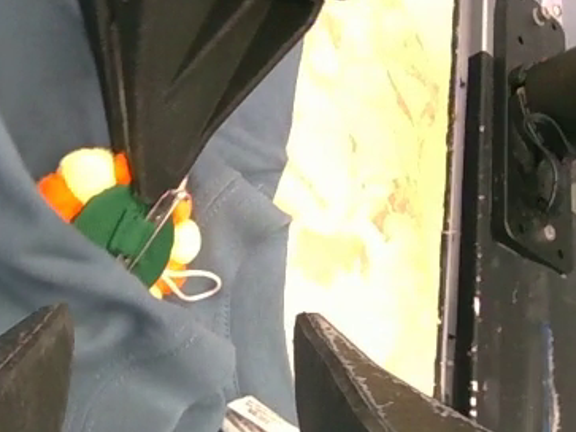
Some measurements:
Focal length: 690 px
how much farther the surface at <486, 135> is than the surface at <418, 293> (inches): 3
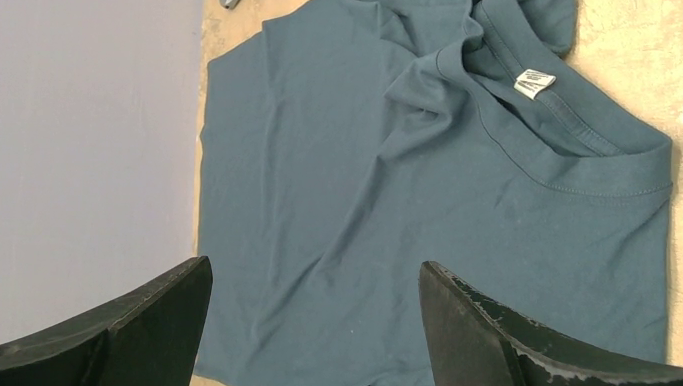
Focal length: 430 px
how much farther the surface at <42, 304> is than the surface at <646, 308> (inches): 12
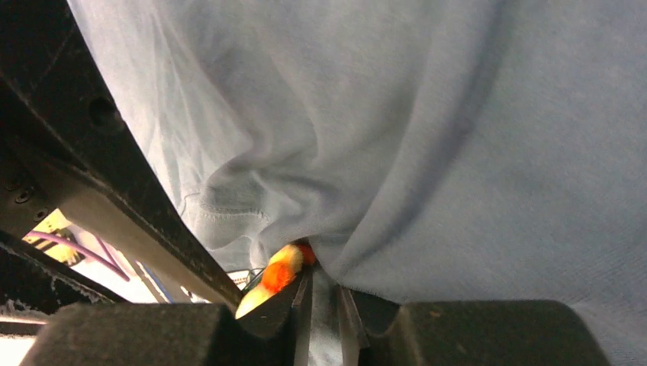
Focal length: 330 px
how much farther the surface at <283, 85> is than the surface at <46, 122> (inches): 2
